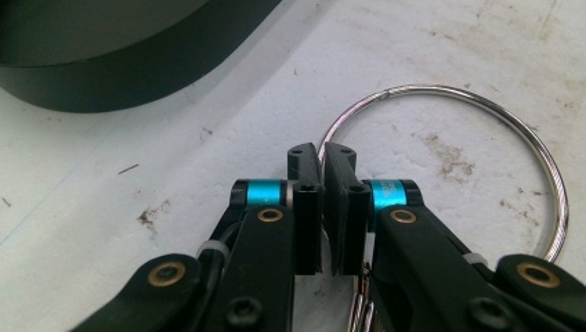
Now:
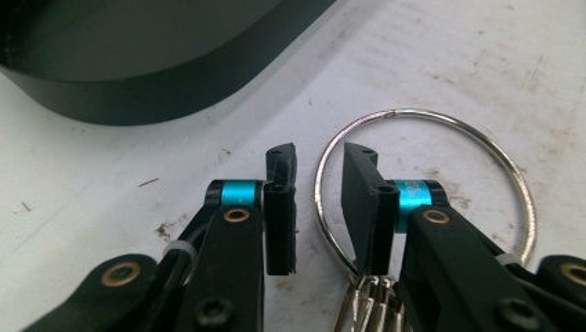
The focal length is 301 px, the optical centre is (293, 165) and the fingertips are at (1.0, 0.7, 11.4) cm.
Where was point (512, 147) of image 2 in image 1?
[520, 103]
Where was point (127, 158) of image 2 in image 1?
[106, 145]
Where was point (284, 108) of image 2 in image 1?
[267, 80]
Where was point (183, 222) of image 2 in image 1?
[165, 207]
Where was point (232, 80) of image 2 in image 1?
[209, 55]
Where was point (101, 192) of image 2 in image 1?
[80, 183]
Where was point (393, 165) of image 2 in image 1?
[387, 132]
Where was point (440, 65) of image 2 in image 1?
[437, 20]
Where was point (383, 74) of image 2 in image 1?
[374, 34]
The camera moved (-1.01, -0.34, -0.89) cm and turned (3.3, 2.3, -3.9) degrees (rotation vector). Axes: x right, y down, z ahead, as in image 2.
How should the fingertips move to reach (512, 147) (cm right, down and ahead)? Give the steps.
Match in image 1: (520, 103)
Lens distortion: small
Corrected for the turn = (520, 103) rotated by (-3.3, -2.3, 3.9) degrees = (503, 137)
Disparity in y = 137 - 147 = -10 px
Pixels from centre = 137 - 165 = -28 px
Depth = (focal length * move down - pixels from centre * move ahead) / disparity = (301 * (-0.34) - (-28) * (-0.89)) / (-10) = (-102.34 - 24.92) / (-10) = -127.26 / (-10) = 12.7 cm
Right of the camera = (x - centre x) * depth / focal length = (512 - 293) * 12.7 / 301 = 9.2 cm
Down from the camera = (y - centre y) * depth / focal length = (147 - 165) * 12.7 / 301 = -0.8 cm
From the fingertips = (right, down, depth) - fingertips = (9.2, -0.8, 12.7) - (1.0, 0.7, 11.4) = (8.2, -1.5, 1.3) cm
Between the fingers? no
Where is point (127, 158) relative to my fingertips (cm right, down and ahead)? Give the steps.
Match in image 1: (106, 145)
Lens distortion: small
Corrected for the turn = (106, 145) rotated by (-3.3, -2.3, 3.9) degrees = (91, 149)
Disparity in x = 91 - 127 = -36 px
Pixels from centre = 91 - 293 = -202 px
Depth = (focal length * move right - pixels from centre * move ahead) / disparity = (301 * (-1.01) - (-202) * (-0.89)) / (-36) = (-304.01 - 179.78) / (-36) = -483.79 / (-36) = 13.4 cm
Right of the camera = (x - centre x) * depth / focal length = (127 - 293) * 13.4 / 301 = -7.4 cm
Down from the camera = (y - centre y) * depth / focal length = (158 - 165) * 13.4 / 301 = -0.3 cm
From the fingertips = (right, down, depth) - fingertips = (-7.4, -0.3, 13.4) - (1.0, 0.7, 11.4) = (-8.4, -1.0, 2.0) cm
Between the fingers? no
